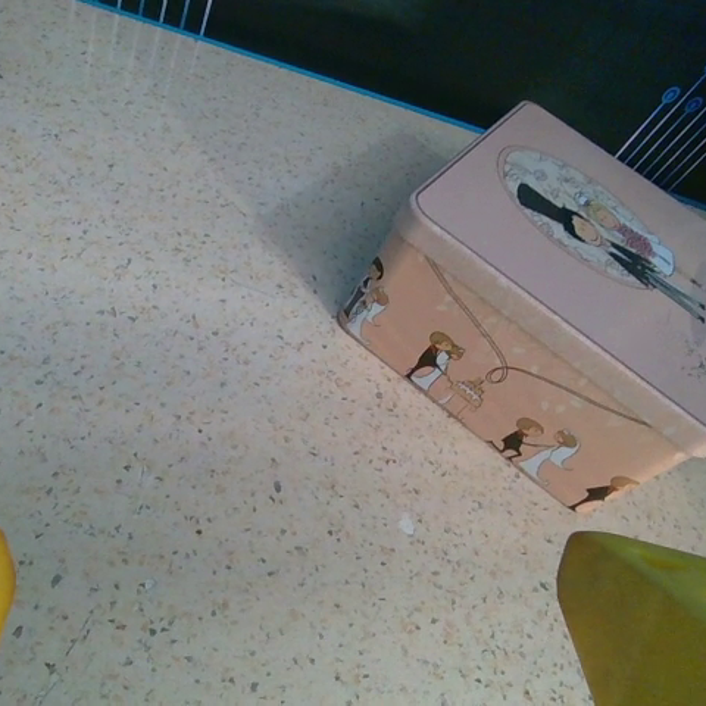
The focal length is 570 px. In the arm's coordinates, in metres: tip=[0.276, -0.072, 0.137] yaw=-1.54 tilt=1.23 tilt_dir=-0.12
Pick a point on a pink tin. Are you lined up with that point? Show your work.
Pink tin: at (544, 293)
Going straight down, the gripper lands at: (135, 704)
Gap right in the image: about 0.142 m
Gap up in the image: about 0.158 m
Image right, in the arm's axes = (cos(yaw), sin(yaw)) = (cos(-1.54), sin(-1.54)) = (0.031, -1.000)
Image up, in the arm's axes = (-sin(yaw), cos(yaw)) = (1.000, 0.031)
Move = gap right * image right + gap up * image up = 0.142 * (0.031, -1.000) + 0.158 * (1.000, 0.031) = (0.162, -0.137) m
Goal = tip + move = (0.276, -0.072) + (0.162, -0.137) = (0.438, -0.209) m
Distance to move = sqrt(0.162^2 + (-0.137)^2) = 0.212 m
Lined up (within 0.02 m)? 0.212 >= 0.02, so no
